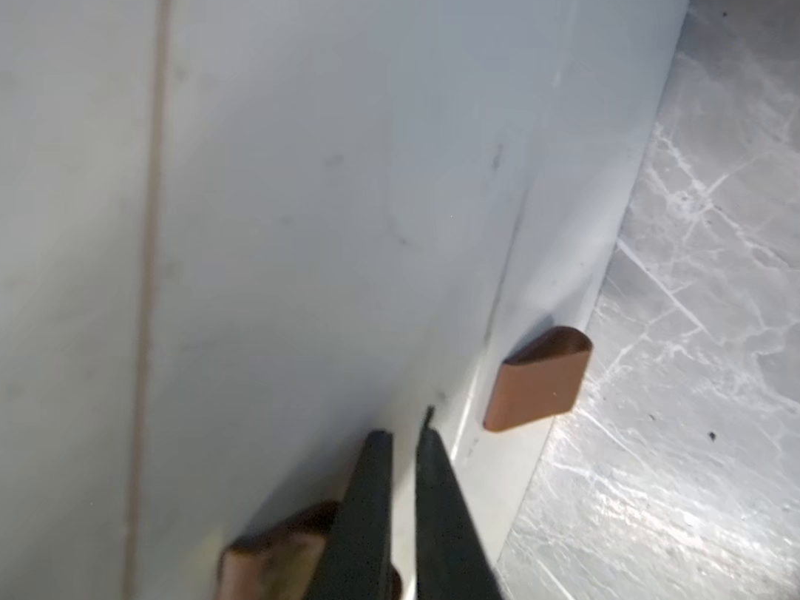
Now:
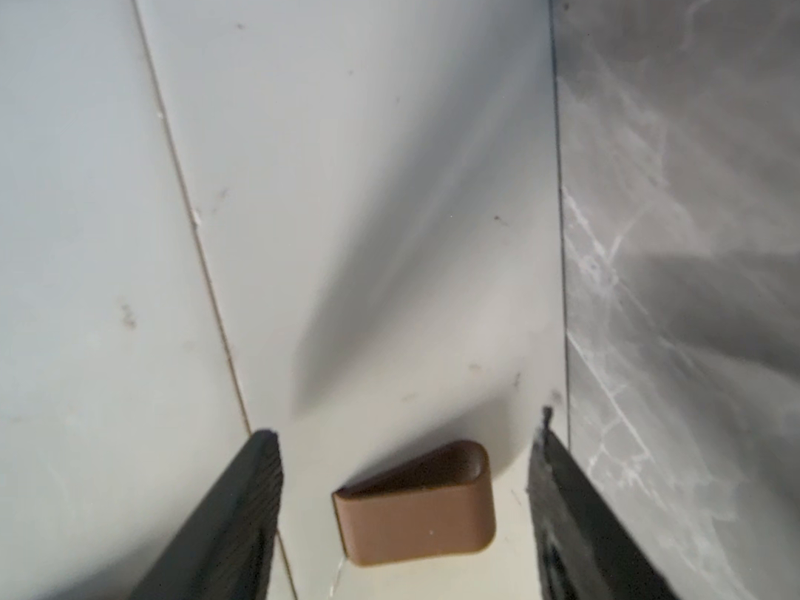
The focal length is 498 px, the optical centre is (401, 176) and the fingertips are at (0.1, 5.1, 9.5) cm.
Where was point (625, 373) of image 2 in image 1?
[696, 273]
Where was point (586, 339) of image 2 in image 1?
[654, 255]
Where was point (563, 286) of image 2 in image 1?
[626, 218]
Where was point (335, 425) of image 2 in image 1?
[525, 298]
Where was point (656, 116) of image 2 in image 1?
[794, 97]
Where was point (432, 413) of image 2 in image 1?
[555, 299]
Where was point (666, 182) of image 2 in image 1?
[788, 139]
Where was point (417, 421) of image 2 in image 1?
[549, 305]
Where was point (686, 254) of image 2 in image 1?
[792, 184]
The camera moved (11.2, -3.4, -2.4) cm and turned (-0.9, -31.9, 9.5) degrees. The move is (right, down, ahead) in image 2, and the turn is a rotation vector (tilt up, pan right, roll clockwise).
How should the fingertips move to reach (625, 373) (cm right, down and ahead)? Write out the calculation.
Match in image 1: (696, 273)
Lens distortion: small
Without the rotation = (696, 273) rotated by (0.9, 31.9, -9.5) degrees = (1387, 216)
Shift in x = 1387 - 625 = 762 px
Pixels from centre = 1387 - 401 = 986 px
Depth = (focal length × move right - pixels from centre × move ahead) / shift = (498 × 11.2 - 986 × (-2.4)) / 762 = (5577.6 - (-2366.4)) / 762 = 7944 / 762 = 10.4 cm
Right of the camera ≈ 4.7 cm
Down from the camera ≈ 3.8 cm
From the fingertips = (right, down, depth) - fingertips = (4.7, 3.8, 10.4) - (0.1, 5.1, 9.5) = (4.6, -1.3, 0.9) cm
If I closed now, would that point be between the fingertips? maybe
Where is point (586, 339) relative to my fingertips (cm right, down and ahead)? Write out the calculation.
Match in image 1: (654, 255)
Lens distortion: small
Without the rotation = (654, 255) rotated by (0.9, 31.9, -9.5) degrees = (1243, 193)
Shift in x = 1243 - 586 = 657 px
Pixels from centre = 1243 - 401 = 842 px
Depth = (focal length × move right - pixels from centre × move ahead) / shift = (498 × 11.2 - 842 × (-2.4)) / 657 = (5577.6 - (-2020.8)) / 657 = 7598.4 / 657 = 11.6 cm
Right of the camera ≈ 4.3 cm
Down from the camera ≈ 3.6 cm
From the fingertips = (right, down, depth) - fingertips = (4.3, 3.6, 11.6) - (0.1, 5.1, 9.5) = (4.2, -1.5, 2.1) cm
If I closed now, would that point be between the fingertips? no
